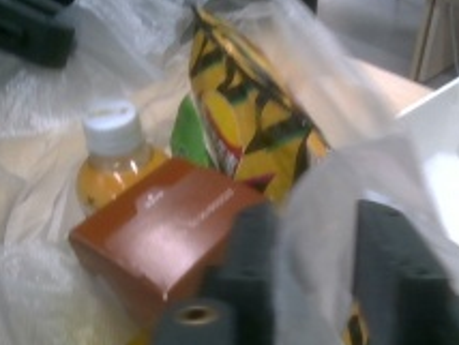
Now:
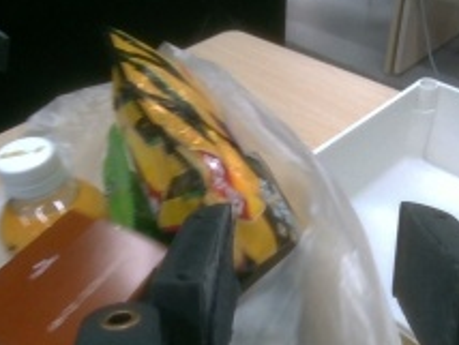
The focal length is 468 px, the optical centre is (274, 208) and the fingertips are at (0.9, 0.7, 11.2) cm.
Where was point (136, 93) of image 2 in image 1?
[224, 56]
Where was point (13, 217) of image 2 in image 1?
[93, 173]
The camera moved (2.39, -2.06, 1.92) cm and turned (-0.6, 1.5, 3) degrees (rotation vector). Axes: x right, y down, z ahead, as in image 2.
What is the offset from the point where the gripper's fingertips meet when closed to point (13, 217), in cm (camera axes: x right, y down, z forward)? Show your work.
Match in image 1: (93, 173)
Lens distortion: small
Corrected for the turn = (93, 173) rotated by (0.6, -1.5, -3) degrees = (77, 178)
Parallax in x = 77 − 13 = 64 px
Pixels from centre = 77 − 274 = -197 px
Depth = (focal length × move right − pixels from centre × move ahead) / parallax = (468 × 2.39 − (-197) × 1.92) / 64 = (1118.52 − (-378.24)) / 64 = 1496.76 / 64 = 23.4 cm
Right of the camera = (x − centre x) × depth / focal length = (13 − 274) × 23.4 / 468 = -13.0 cm
Down from the camera = (y − centre y) × depth / focal length = (217 − 208) × 23.4 / 468 = 0.5 cm
Offset = (right, down, depth) − fingertips = (-13.0, 0.5, 23.4) − (0.9, 0.7, 11.2) = (-13.9, -0.2, 12.2) cm
Between the fingers? no
